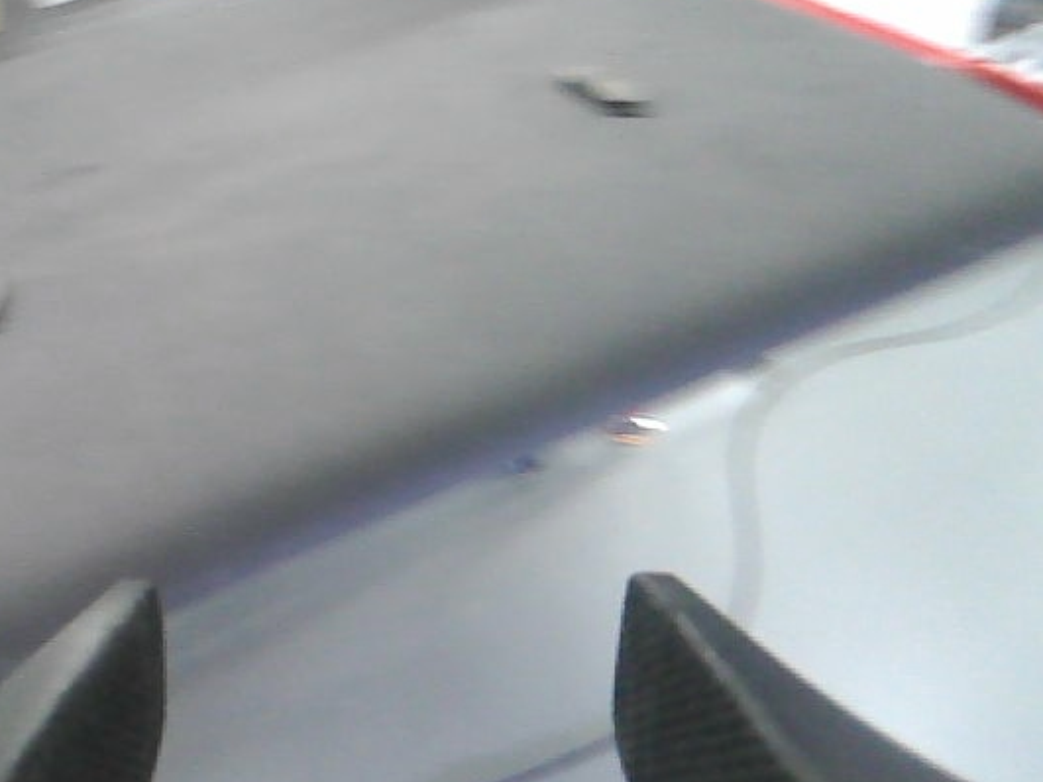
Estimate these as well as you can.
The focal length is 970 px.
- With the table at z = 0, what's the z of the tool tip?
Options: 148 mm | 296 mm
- 296 mm
